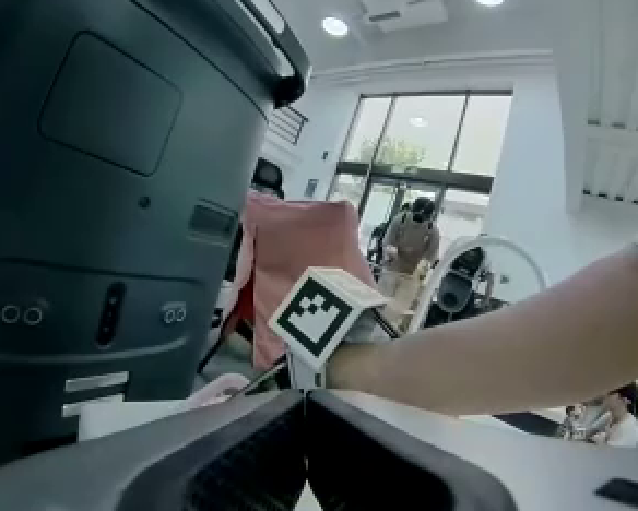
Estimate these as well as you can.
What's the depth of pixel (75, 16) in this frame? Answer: ~23.5 centimetres
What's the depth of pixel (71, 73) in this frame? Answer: ~25.5 centimetres
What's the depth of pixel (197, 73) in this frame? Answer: ~38.7 centimetres
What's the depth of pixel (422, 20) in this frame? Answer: ~458.6 centimetres
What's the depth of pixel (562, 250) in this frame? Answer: ~407.3 centimetres
